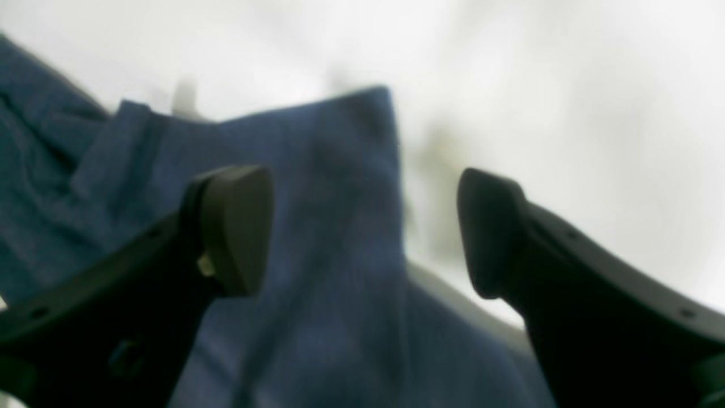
Query: From the camera's point of view, is the surface at (623, 68) or the surface at (343, 16) farther away?
Result: The surface at (343, 16)
Query: What's the camera's distance to the surface at (251, 72)? No need to be exact.
Result: Roughly 179 millimetres
Query: Checking: how far is the surface at (251, 72) from the surface at (343, 16)? No need to be exact.
Result: Roughly 60 millimetres
Query: what is distance of the surface at (384, 126) to the camera
No need to be exact.
Result: Roughly 164 millimetres
Query: Please estimate how far the surface at (384, 126) lies from the surface at (611, 16). No need to be exact.
Result: Roughly 114 millimetres
Query: How far back from the lens is the surface at (702, 86)? No need to be exact.
Result: Roughly 134 millimetres
Query: Check whether the distance from the camera to the surface at (611, 16) exceeds 70 millimetres. Write 1 for yes and 0 for no.
Result: 1
